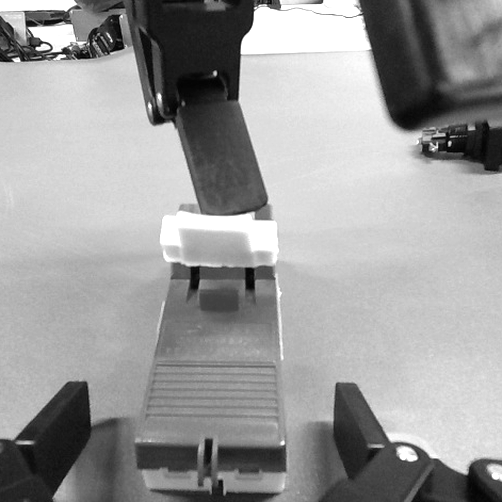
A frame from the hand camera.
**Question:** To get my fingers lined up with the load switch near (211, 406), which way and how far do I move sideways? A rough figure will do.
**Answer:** Right by 3 mm

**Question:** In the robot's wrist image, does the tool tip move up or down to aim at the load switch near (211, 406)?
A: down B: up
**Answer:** B

